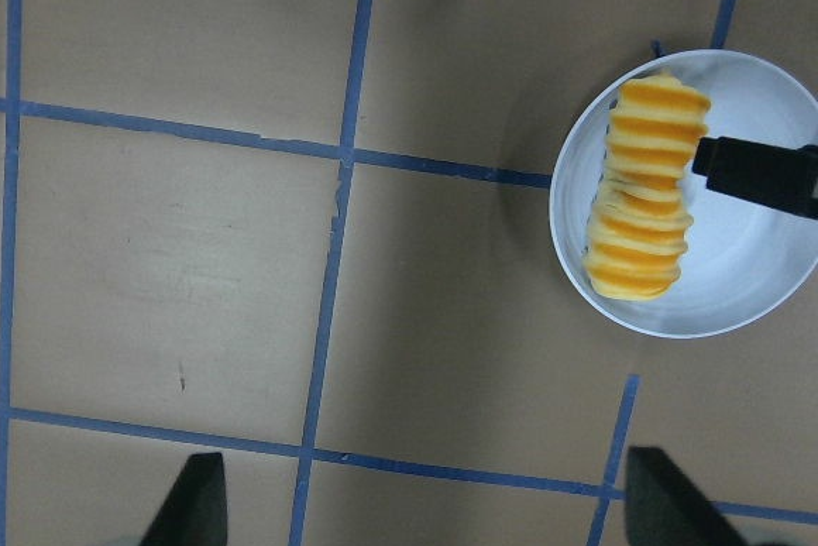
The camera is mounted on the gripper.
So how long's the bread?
14.8 cm

